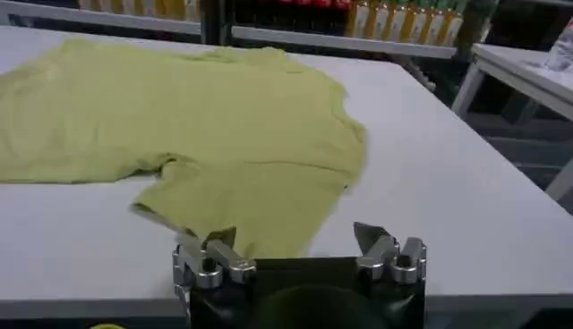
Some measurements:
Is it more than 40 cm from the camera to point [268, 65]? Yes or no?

yes

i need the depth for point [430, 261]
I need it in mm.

253 mm

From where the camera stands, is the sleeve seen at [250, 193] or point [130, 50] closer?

the sleeve seen at [250, 193]

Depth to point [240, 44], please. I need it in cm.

117.8 cm

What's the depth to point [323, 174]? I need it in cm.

32.7 cm

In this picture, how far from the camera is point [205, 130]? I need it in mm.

366 mm

